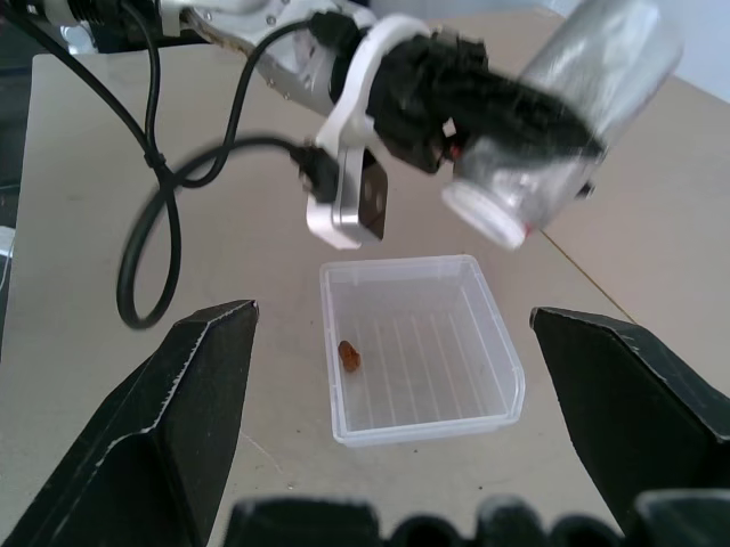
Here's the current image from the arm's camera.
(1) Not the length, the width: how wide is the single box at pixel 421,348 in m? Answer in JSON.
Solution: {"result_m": 0.107}
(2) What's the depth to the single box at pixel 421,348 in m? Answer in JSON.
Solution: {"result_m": 0.290}
